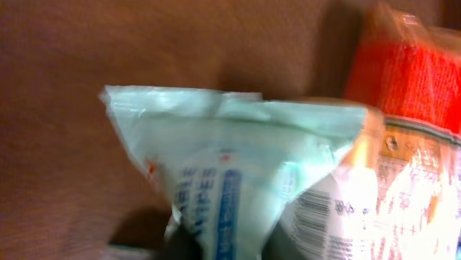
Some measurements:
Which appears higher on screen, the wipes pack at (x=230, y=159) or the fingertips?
the wipes pack at (x=230, y=159)
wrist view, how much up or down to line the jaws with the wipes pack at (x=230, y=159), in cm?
up 3 centimeters
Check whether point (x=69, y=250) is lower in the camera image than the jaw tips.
yes
